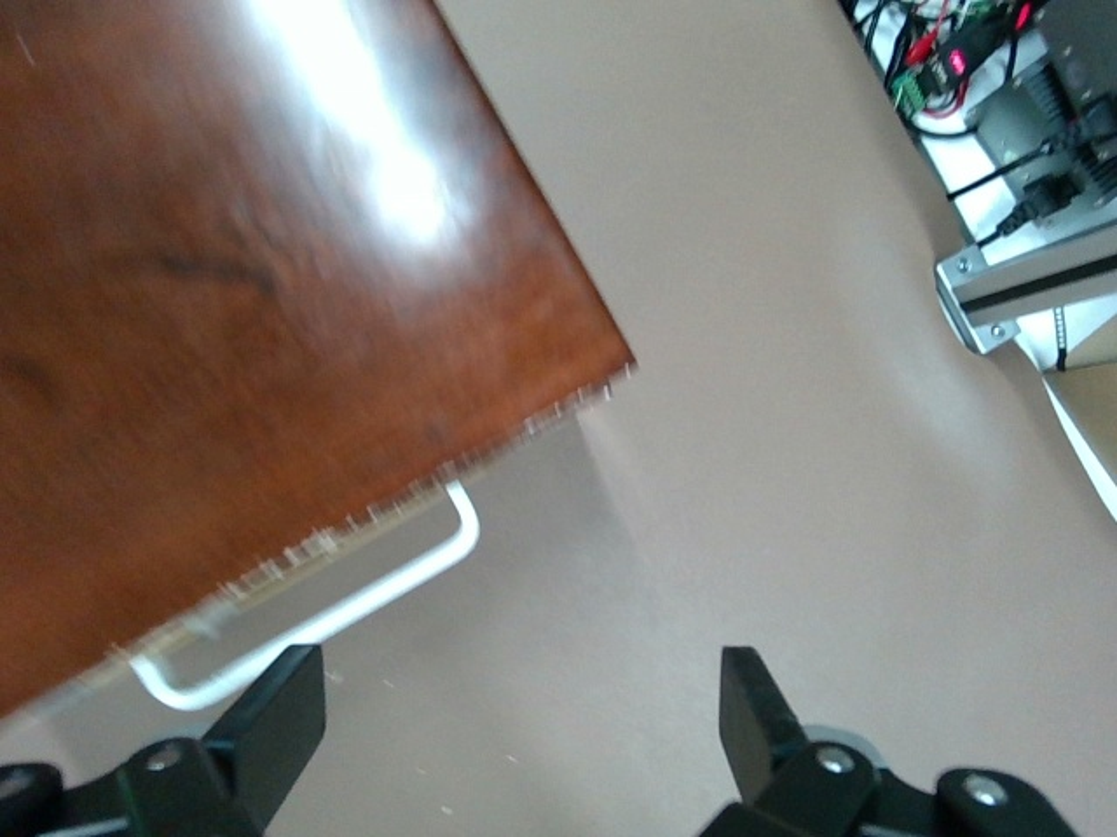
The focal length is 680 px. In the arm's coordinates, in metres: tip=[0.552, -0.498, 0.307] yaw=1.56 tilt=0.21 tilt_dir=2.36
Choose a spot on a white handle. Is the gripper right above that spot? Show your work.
White handle: pixel (206, 693)
Where the gripper would land: (485, 542)
Error right in the image ≈ -0.130 m
Error up in the image ≈ -0.045 m
Image right, in the arm's axes = (cos(yaw), sin(yaw)) = (cos(1.56), sin(1.56)) = (0.011, 1.000)
Image up, in the arm's axes = (-sin(yaw), cos(yaw)) = (-1.000, 0.011)
Move = error right * image right + error up * image up = -0.130 * (0.011, 1.000) + (-0.045) * (-1.000, 0.011) = (0.044, -0.130) m
Target = tip + move = (0.552, -0.498) + (0.044, -0.130) = (0.596, -0.628) m
Length of the move = sqrt(0.044^2 + (-0.130)^2) = 0.137 m
Lined up (within 0.02 m)? 0.137 >= 0.02, so no
